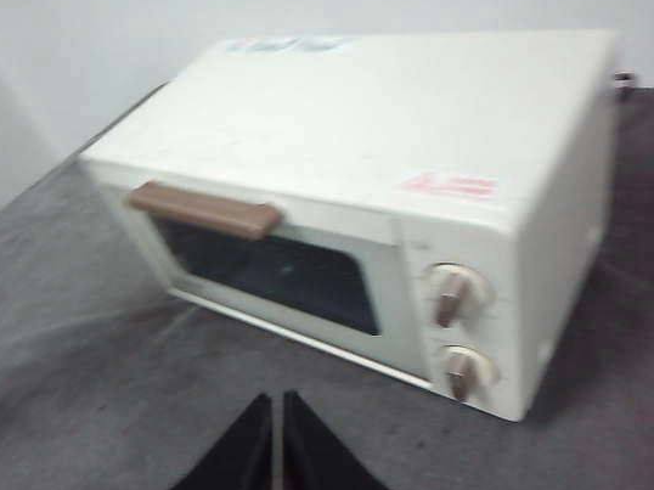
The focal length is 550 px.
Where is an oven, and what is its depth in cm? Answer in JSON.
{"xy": [388, 196], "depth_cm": 30.6}
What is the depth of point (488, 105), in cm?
33.9
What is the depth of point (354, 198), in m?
0.32
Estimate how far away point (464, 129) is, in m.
0.33
